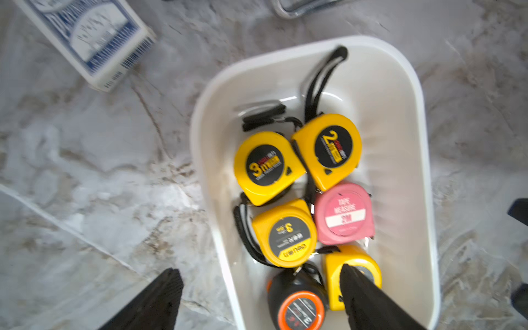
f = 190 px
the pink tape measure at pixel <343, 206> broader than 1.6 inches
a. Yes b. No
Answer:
a.
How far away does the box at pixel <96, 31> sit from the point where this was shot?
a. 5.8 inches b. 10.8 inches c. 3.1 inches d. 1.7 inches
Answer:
a.
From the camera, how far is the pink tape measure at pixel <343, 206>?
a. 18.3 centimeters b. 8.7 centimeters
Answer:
a.
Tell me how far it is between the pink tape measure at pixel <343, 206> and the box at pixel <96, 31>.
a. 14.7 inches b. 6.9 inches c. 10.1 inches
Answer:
c.
